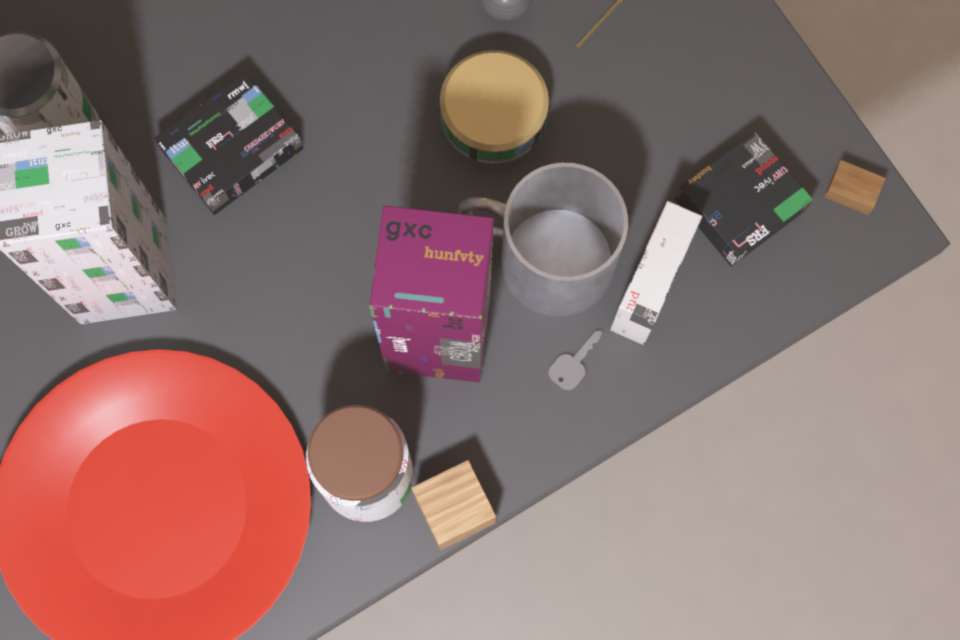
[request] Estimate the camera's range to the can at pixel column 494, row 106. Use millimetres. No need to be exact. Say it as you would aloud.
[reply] one thousand one hundred fourteen millimetres
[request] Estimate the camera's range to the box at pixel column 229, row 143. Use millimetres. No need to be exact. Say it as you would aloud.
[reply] one thousand one hundred eleven millimetres
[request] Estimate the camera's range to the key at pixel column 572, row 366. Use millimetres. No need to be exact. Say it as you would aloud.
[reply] one thousand ninety-five millimetres
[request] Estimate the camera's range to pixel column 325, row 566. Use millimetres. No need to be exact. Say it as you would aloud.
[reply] one thousand sixty millimetres
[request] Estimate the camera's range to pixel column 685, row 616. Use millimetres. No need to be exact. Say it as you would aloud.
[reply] one thousand eight hundred thirty-three millimetres
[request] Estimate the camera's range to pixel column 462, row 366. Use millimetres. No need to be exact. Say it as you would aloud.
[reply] one thousand forty-six millimetres
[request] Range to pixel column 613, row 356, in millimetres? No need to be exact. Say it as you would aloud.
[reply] one thousand one hundred one millimetres
